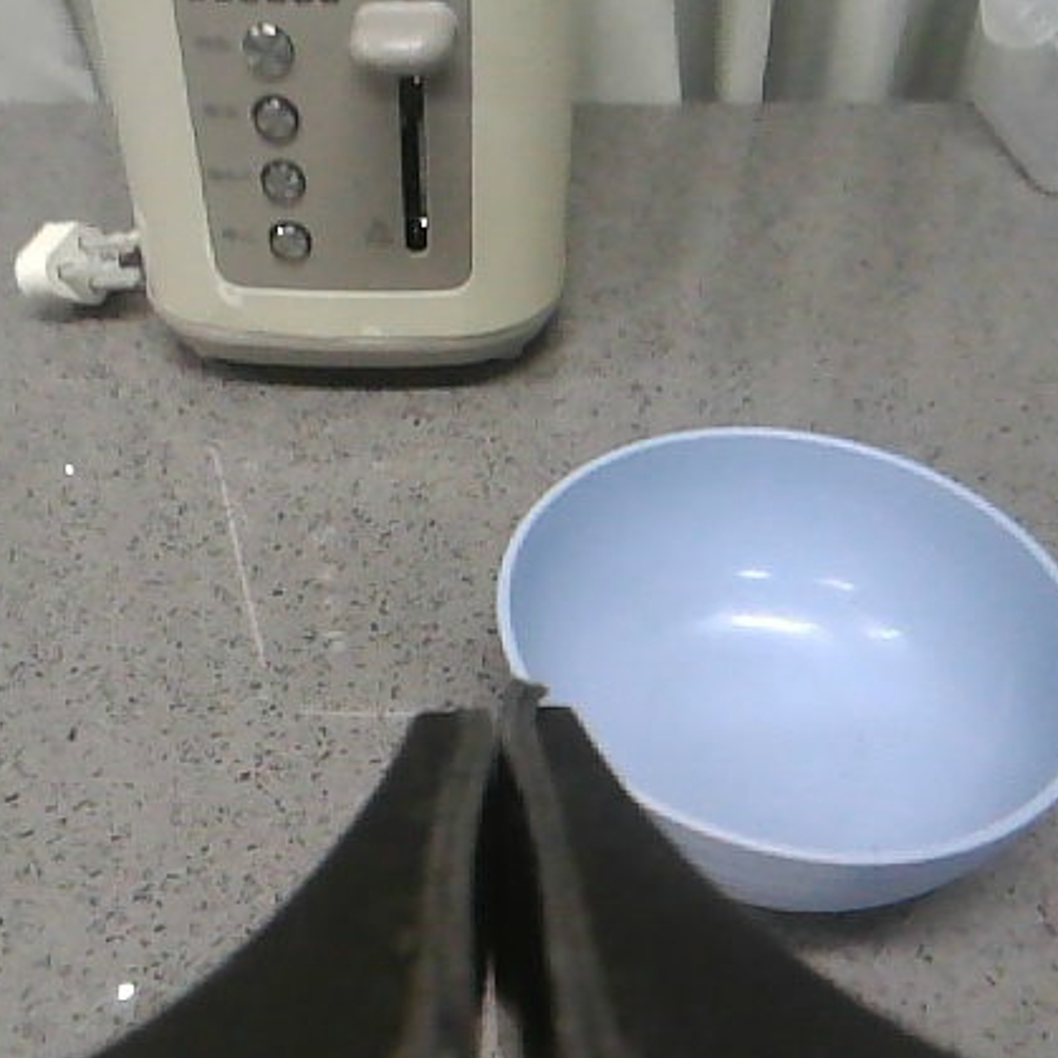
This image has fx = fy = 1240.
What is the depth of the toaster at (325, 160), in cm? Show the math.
Real size ≈ 13.8 cm
Opposite edges: (124, 160), (566, 160)
Size in the image = 566 − 124 = 442 px
Depth = focal length × real size / size in the image = 1240 × 13.8 / 442 = 38.7 cm
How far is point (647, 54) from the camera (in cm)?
61.7
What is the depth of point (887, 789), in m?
0.306
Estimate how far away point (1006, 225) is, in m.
0.531
